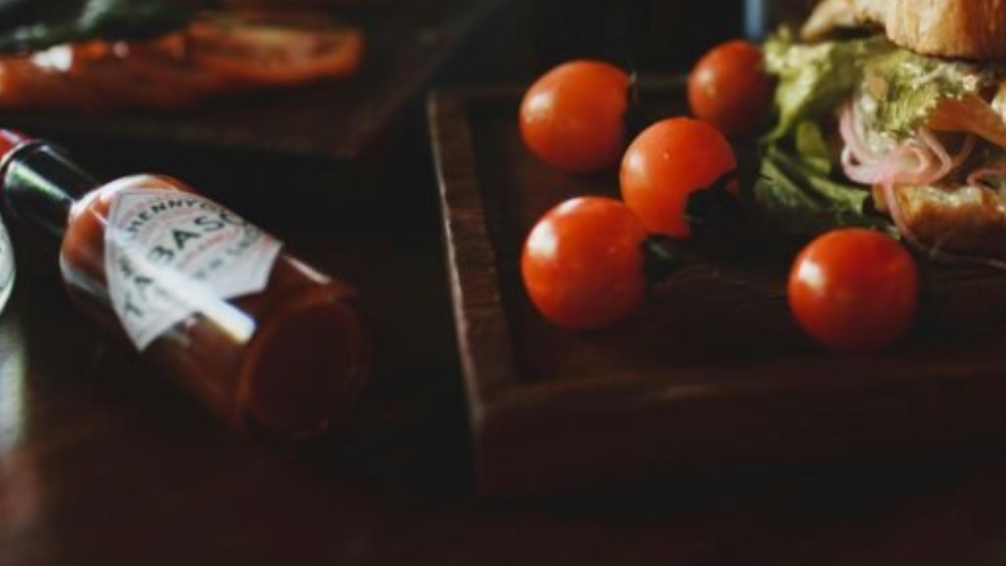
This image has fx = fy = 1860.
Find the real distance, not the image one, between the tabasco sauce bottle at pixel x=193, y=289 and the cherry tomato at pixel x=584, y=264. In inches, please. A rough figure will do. 4in
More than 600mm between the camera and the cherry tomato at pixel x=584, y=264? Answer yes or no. no
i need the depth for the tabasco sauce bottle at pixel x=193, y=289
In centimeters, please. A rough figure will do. 43cm
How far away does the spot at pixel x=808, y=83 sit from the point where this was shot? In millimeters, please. 519mm
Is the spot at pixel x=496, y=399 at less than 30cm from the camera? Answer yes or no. no
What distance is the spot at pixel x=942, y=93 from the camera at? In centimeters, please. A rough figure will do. 47cm
